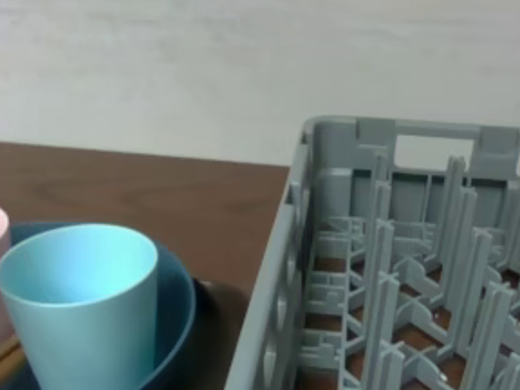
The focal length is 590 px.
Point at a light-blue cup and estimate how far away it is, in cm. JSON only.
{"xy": [78, 273], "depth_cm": 31.4}
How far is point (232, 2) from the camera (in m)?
0.543
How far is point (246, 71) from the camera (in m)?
0.573
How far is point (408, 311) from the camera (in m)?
0.376
